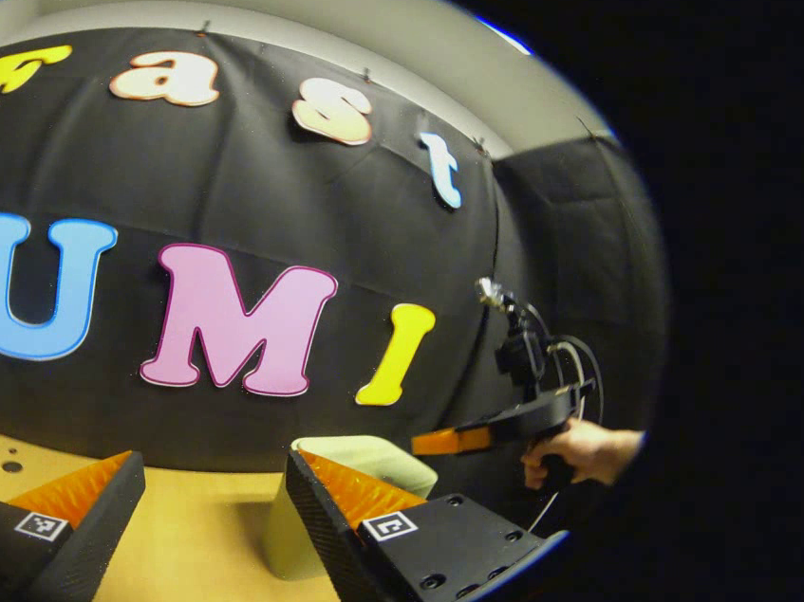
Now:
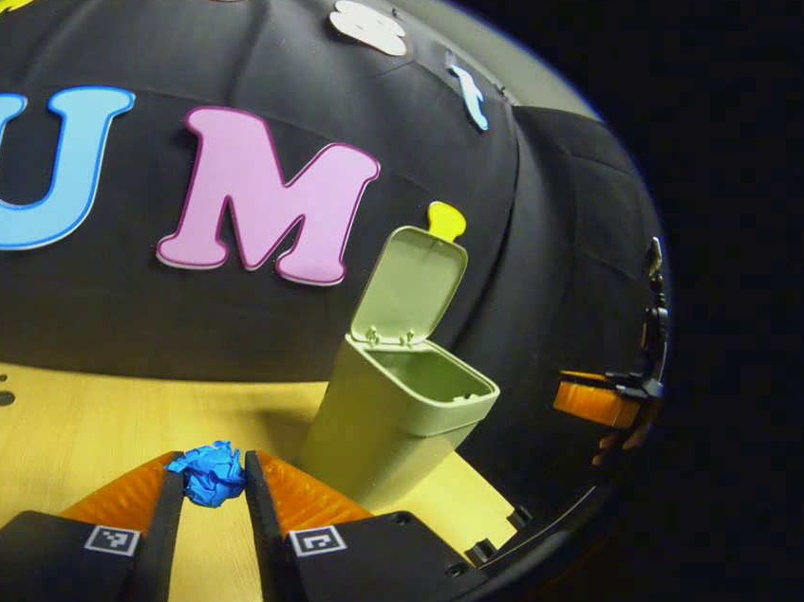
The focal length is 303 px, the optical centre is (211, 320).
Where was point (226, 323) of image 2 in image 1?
[202, 427]
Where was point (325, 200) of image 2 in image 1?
[284, 324]
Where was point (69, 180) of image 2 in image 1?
[69, 309]
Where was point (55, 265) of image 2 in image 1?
[59, 373]
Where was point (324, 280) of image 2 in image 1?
[288, 392]
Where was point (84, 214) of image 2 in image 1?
[81, 339]
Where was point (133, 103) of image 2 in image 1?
[116, 240]
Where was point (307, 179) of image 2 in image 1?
[266, 306]
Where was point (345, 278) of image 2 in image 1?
[309, 388]
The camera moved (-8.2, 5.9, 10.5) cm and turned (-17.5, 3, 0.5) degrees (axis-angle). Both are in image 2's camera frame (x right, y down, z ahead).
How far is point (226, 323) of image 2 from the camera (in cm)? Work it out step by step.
Match in image 1: (202, 427)
Lens distortion: too large to triangulate
Depth by eye ≈ 57.0 cm
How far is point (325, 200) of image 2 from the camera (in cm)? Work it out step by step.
Match in image 1: (284, 324)
Lens distortion: too large to triangulate
Depth by eye ≈ 45.5 cm
